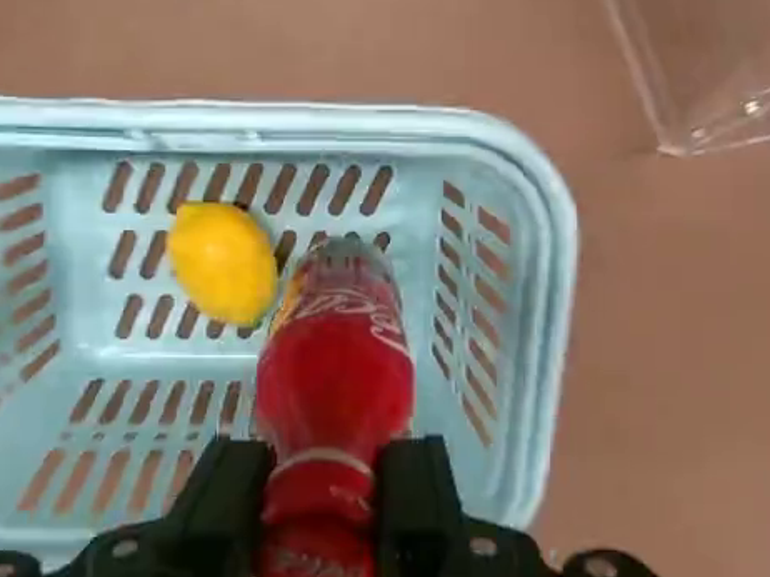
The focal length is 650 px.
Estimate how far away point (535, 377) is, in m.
0.297
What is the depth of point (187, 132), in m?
0.262
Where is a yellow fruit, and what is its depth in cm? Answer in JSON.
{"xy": [222, 262], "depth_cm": 39.6}
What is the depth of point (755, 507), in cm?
55.2
